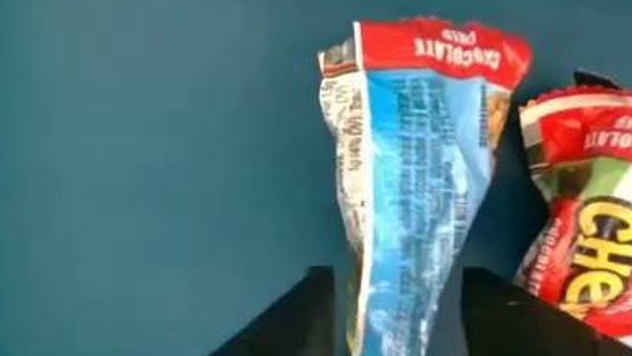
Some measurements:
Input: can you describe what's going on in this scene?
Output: two shiny snack packages are lying on a plain dark teal surface, one in the middle and one cut off by the right edge. a pair of dark gripper fingers comes in from the bottom, on either side of the middle package. the printing on the red end of the middle package is upside down.
Input: The blue-and-red bar seen at (412,195) — depth?
Output: 8.8 cm
Input: Report the horizontal and vertical correction that brings the gripper in line with the blue-and-red bar seen at (412,195).
Output: 0.0 cm right, 2.5 cm up
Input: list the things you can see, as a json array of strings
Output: ["blue and red snack package", "red and green snack package", "dark gripper fingers", "dark teal surface"]
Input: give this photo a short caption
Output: gripper reaching for a snack wrapper
